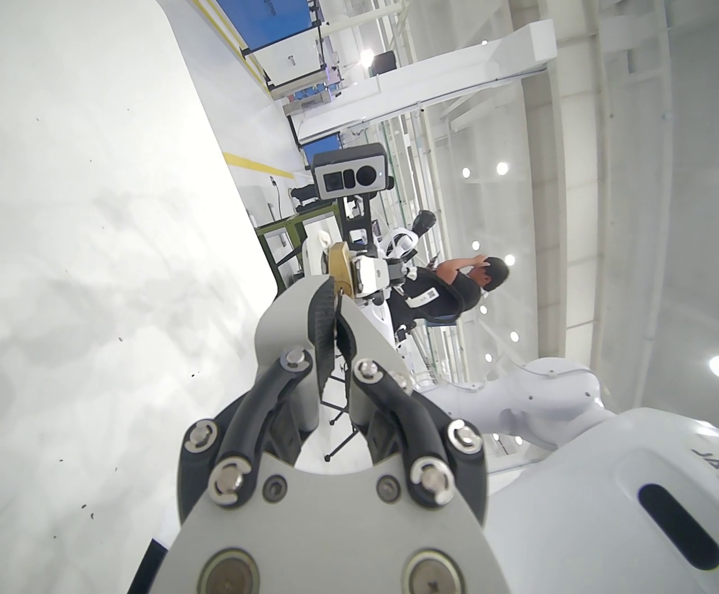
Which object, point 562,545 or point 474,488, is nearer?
point 474,488

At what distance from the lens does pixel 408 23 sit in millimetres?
4175

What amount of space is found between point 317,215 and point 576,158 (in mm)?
3012

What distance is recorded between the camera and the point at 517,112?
342.2 centimetres

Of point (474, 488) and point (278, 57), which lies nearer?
point (474, 488)

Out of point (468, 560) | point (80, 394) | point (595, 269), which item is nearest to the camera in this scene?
point (468, 560)

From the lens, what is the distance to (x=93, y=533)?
0.161 meters

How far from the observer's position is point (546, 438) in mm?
375

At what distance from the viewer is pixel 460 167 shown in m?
4.888

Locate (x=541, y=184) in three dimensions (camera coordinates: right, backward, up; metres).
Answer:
(2.675, -3.428, 1.536)

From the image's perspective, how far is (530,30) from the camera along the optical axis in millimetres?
2425

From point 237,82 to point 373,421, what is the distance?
155.14 inches

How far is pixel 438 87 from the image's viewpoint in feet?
11.345

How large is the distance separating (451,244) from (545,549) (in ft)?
19.068

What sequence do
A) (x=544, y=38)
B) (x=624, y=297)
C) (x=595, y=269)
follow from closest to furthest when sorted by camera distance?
(x=544, y=38) < (x=624, y=297) < (x=595, y=269)

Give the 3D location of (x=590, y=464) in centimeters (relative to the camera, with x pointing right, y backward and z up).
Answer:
(24.0, -23.7, -15.8)

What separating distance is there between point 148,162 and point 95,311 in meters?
0.216

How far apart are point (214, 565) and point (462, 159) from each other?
583.6cm

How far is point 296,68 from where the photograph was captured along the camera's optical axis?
13.118 feet

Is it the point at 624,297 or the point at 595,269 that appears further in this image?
the point at 595,269

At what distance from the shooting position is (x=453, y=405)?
44.7 centimetres

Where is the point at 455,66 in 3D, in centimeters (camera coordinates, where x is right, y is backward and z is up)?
(149.1, -329.8, 303.0)

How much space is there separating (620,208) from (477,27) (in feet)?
10.178
